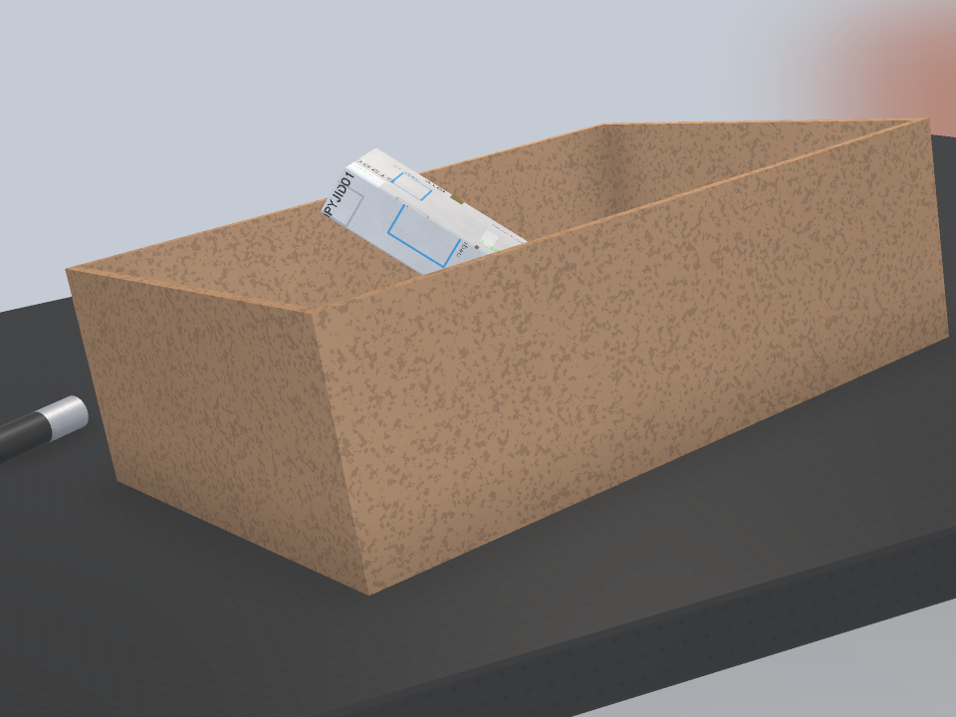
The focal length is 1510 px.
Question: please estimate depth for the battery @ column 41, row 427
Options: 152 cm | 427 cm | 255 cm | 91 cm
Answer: 91 cm

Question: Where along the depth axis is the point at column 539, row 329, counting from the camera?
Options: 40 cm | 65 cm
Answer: 65 cm

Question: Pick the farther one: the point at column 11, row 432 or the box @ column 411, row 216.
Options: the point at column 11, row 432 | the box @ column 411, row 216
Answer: the point at column 11, row 432

